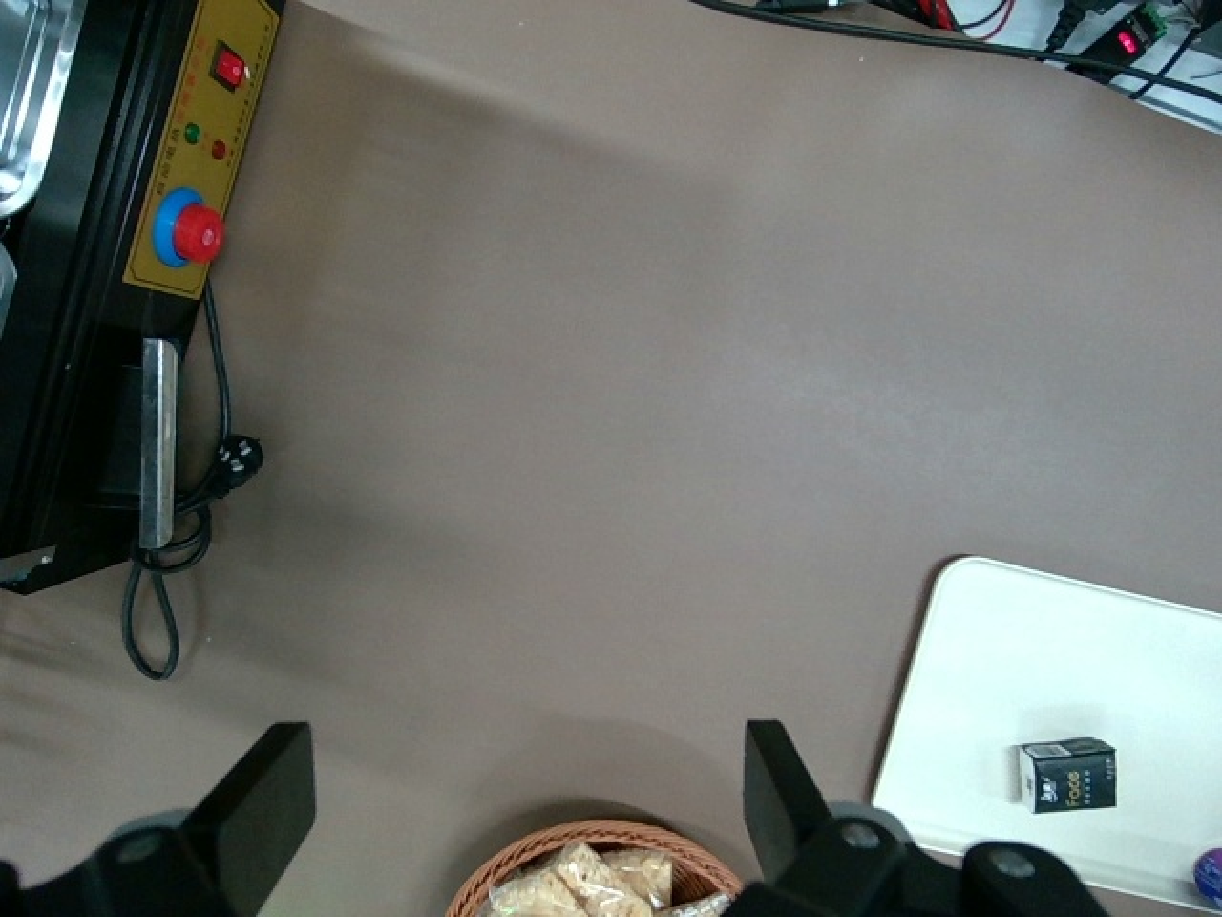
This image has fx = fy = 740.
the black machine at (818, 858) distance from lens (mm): 92
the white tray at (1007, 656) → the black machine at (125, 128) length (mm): 744
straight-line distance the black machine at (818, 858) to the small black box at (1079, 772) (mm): 648
